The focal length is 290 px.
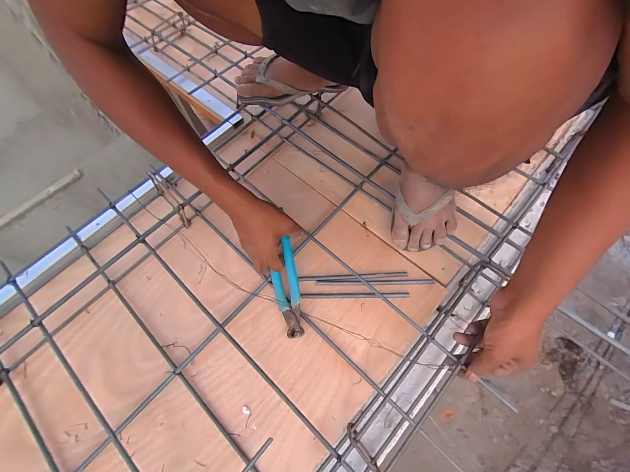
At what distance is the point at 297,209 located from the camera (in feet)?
1.94

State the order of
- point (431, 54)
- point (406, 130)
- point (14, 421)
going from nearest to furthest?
point (431, 54)
point (406, 130)
point (14, 421)

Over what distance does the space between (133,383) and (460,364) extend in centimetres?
50.2

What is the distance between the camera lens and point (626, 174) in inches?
10.09

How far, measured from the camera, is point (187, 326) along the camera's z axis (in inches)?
19.42

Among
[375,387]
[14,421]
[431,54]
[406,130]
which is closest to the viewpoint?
[431,54]

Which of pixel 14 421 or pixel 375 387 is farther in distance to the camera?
pixel 14 421

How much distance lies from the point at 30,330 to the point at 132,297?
0.16 metres

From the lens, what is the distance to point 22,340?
0.47 meters

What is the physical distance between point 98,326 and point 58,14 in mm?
466

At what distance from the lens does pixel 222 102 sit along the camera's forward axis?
28.26 inches

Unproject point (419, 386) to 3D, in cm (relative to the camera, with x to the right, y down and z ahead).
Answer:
(18.0, 25.9, 49.1)

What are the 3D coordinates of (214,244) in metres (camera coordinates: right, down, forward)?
(-0.194, 0.017, 0.551)

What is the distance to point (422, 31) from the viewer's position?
125mm

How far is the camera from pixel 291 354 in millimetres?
466

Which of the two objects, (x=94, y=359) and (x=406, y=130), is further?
(x=94, y=359)

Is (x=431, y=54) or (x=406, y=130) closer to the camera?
(x=431, y=54)

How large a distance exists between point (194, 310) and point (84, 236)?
0.29 meters

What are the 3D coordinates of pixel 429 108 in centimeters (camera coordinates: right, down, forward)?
(5.5, -6.2, 13.9)

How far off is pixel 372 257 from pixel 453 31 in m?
0.43

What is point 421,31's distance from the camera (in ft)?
0.41

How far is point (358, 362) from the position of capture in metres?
0.46

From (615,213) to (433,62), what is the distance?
0.28 metres
